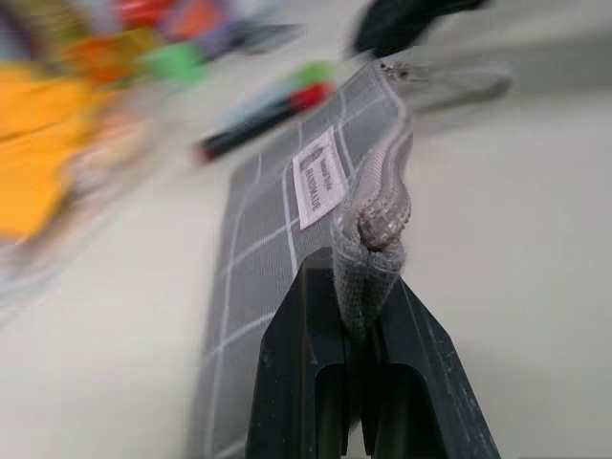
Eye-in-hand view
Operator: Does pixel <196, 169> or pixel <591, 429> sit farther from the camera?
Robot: Pixel <196, 169>
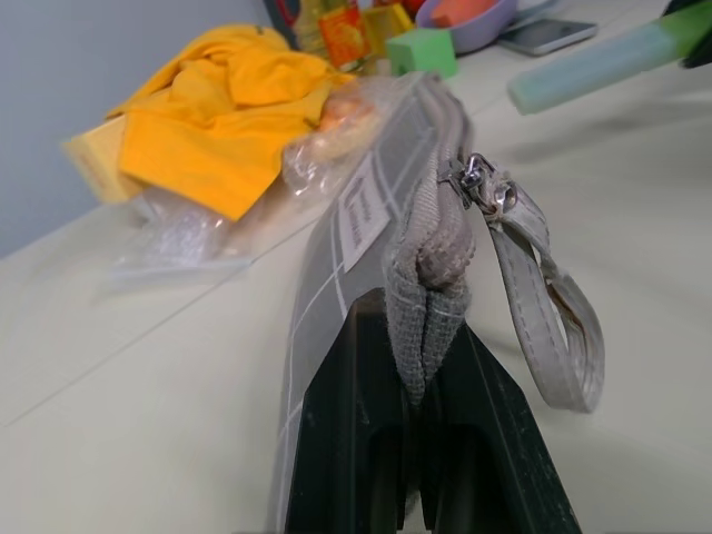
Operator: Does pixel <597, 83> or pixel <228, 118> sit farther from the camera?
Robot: Pixel <228, 118>
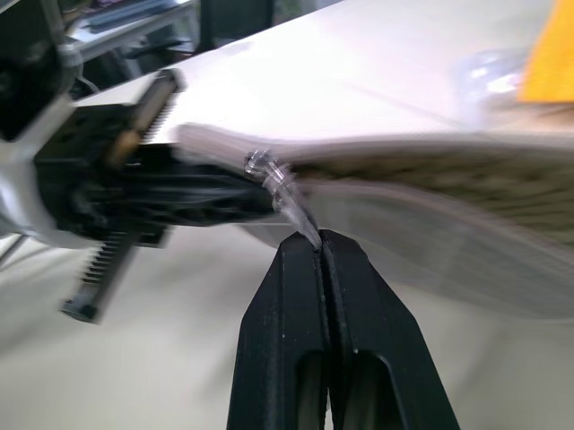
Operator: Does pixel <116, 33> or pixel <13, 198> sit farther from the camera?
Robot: Pixel <116, 33>
